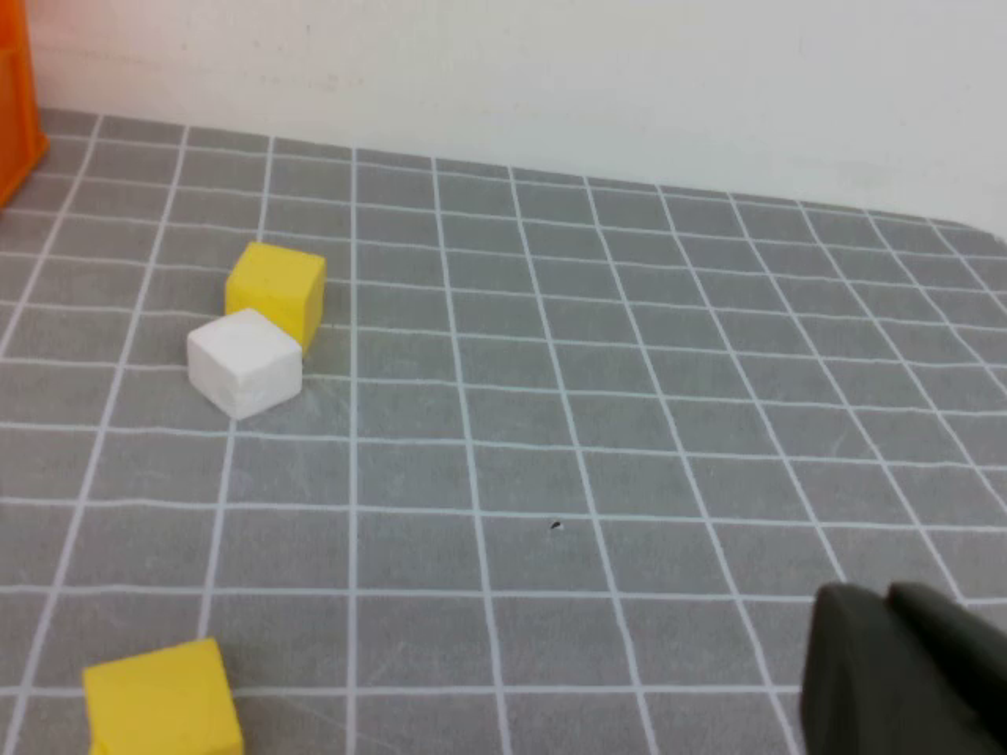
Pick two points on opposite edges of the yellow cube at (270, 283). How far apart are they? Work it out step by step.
Real size ≈ 4.4 cm
Opposite edges: (235, 267), (322, 307)
Size in pixels = √((322 − 235)² + (307 − 267)²) = 96 px
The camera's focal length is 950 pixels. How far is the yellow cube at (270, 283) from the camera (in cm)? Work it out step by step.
Depth = focal length × real size / size in pixels = 950 × 4.4 / 96 = 43.5 cm
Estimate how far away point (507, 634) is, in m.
0.343
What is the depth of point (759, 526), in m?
0.409
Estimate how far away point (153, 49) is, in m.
0.562
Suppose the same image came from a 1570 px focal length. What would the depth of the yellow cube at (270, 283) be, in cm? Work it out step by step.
Depth = focal length × real size / size in pixels = 1570 × 4.4 / 96 = 72.0 cm
